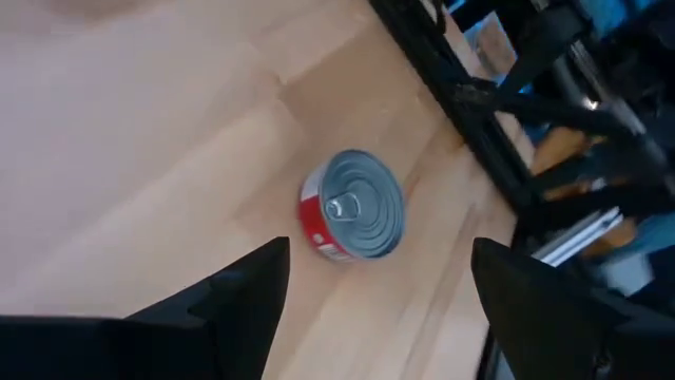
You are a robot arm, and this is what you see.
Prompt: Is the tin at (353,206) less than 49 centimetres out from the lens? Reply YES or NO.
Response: YES

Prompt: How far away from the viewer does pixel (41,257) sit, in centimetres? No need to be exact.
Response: 16

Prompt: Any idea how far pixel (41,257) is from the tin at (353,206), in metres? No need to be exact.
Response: 0.18

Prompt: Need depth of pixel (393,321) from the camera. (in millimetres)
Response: 288

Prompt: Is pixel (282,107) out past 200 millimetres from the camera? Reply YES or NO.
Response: YES

